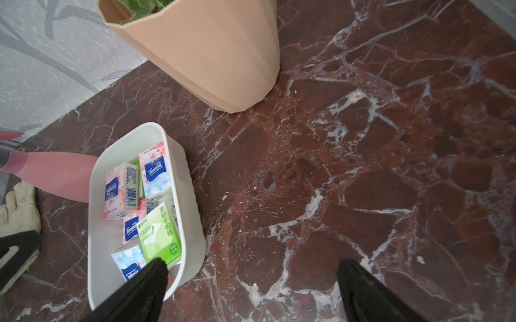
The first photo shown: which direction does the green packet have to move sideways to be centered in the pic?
right
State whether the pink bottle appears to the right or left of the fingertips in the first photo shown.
left
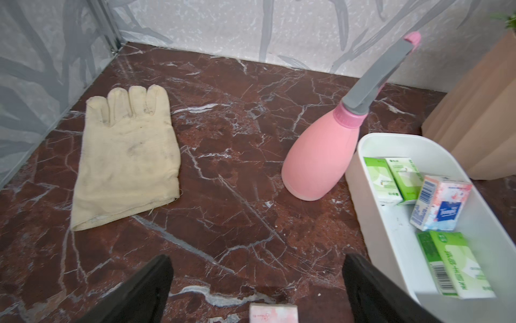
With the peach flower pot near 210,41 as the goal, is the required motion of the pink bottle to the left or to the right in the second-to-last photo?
right
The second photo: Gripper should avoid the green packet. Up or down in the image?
up
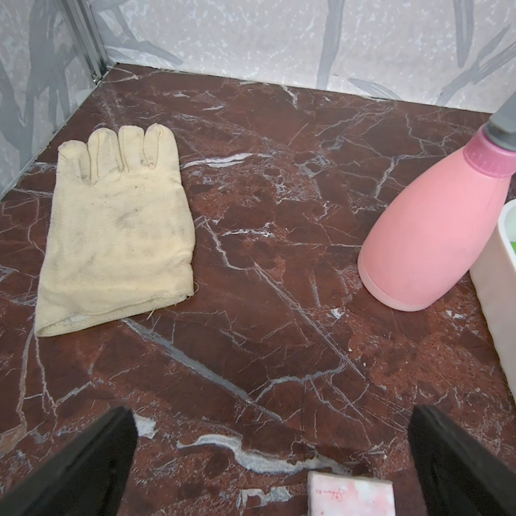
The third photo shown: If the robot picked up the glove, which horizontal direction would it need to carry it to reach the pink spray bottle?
right
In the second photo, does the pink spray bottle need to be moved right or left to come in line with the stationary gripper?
left
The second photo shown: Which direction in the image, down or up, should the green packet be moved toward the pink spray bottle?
up
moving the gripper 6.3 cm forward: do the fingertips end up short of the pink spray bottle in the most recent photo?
yes
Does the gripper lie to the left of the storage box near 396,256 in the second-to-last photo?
yes
